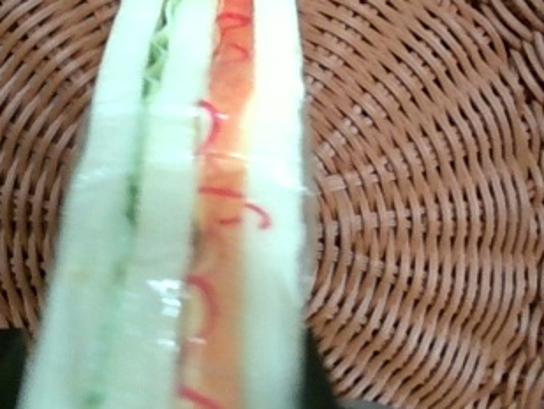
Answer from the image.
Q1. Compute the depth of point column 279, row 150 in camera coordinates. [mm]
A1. 156 millimeters

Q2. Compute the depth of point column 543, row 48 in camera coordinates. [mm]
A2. 215 millimeters

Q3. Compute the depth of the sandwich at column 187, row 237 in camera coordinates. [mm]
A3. 140 millimeters

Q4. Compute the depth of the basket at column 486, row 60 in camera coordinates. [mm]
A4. 224 millimeters

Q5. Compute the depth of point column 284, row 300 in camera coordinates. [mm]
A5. 140 millimeters

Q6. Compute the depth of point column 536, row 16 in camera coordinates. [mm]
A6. 210 millimeters

